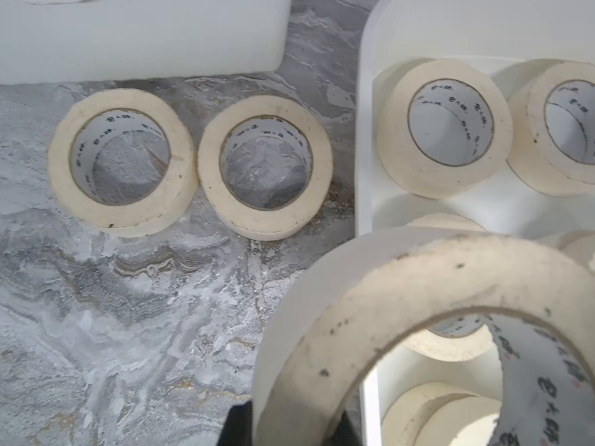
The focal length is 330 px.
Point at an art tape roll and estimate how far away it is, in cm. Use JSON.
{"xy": [115, 112], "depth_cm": 28.6}
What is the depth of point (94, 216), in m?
0.263
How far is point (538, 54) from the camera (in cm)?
33.4
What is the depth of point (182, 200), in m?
0.284
